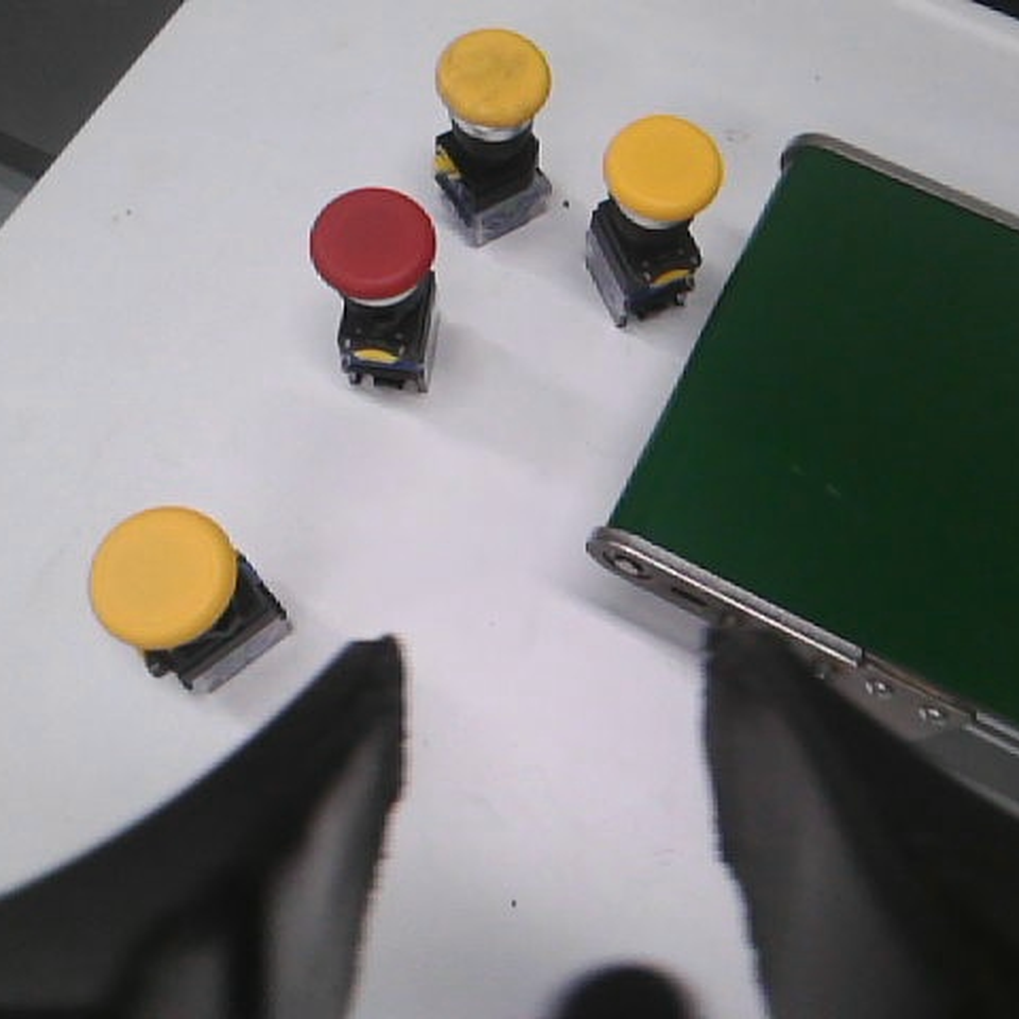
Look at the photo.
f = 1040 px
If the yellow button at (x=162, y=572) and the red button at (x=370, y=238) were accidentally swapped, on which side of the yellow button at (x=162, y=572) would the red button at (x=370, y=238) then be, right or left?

left

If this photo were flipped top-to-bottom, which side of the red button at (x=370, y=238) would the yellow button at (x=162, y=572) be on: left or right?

left

